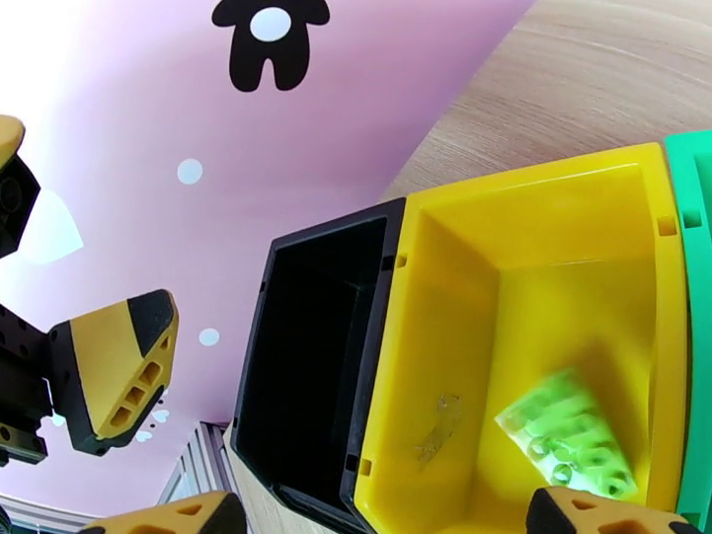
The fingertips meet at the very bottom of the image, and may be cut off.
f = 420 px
Looking at this wrist-camera photo, should the end effector go up or down to be pointed right at the yellow container at (525, 188)? Up.
Quick check: fingertips to the yellow container at (525, 188), along the approach axis, how far? 9.8 cm.
Relative to the gripper, how far over to the left or right is the yellow container at (525, 188)? 5.4 cm to the right.
